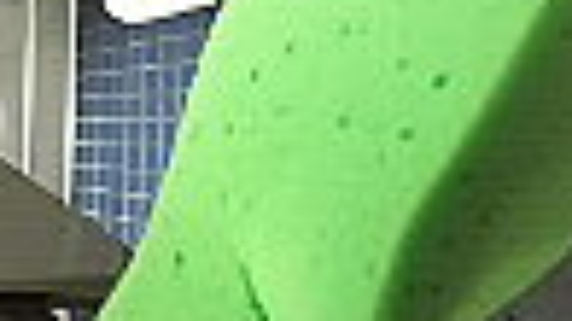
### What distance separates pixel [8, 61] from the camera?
107.6 centimetres

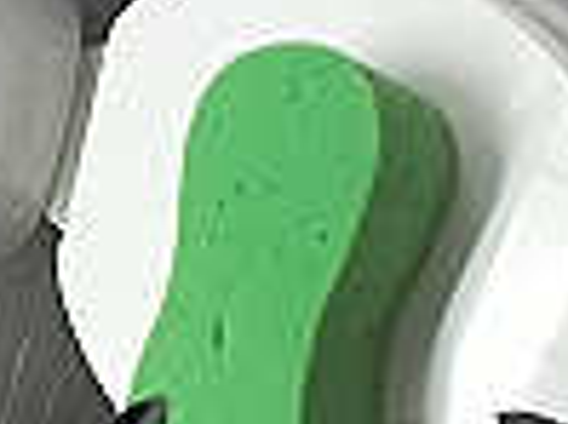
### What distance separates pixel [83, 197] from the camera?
44.2 centimetres

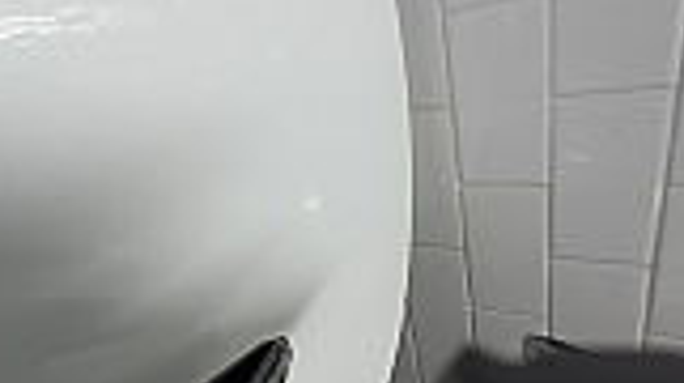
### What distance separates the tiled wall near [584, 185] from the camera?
31.0 centimetres

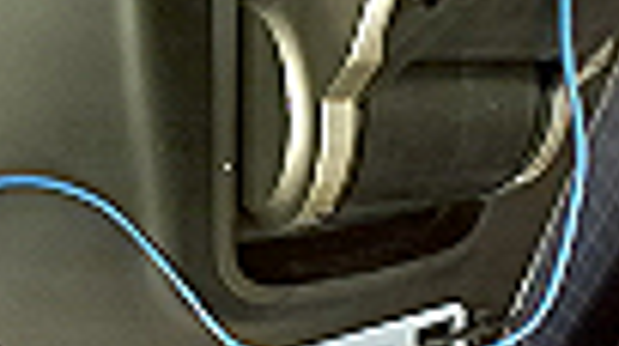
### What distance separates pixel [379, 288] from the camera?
37.4 centimetres

